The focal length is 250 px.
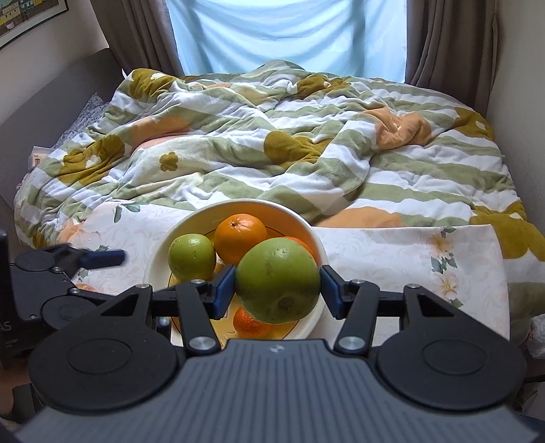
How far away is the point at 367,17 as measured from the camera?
3.087 feet

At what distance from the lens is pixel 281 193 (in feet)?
1.684

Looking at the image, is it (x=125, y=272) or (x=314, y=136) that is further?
(x=314, y=136)

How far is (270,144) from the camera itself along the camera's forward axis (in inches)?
26.15

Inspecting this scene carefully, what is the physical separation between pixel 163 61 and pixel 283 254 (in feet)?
5.069

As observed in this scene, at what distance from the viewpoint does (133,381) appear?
3.8cm

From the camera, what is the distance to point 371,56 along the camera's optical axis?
1101mm

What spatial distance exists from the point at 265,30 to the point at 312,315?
4.626 ft

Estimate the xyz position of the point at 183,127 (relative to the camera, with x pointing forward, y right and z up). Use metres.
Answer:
(0.826, -0.325, 0.290)

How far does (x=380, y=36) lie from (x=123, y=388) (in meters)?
1.452

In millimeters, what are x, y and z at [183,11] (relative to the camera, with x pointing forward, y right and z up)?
(1083, -547, 1169)

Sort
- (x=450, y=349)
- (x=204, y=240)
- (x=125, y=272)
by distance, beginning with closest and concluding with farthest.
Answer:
(x=450, y=349)
(x=204, y=240)
(x=125, y=272)

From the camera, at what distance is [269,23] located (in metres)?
1.093

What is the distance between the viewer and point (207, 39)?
122.1 centimetres

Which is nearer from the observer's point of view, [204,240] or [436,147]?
[204,240]

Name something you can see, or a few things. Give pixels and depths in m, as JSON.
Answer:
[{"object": "bowl", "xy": [155, 262], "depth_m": 0.266}, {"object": "large green fruit", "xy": [278, 281], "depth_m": 0.119}]

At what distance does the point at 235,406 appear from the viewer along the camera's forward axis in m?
0.037

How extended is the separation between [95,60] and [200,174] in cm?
123.9
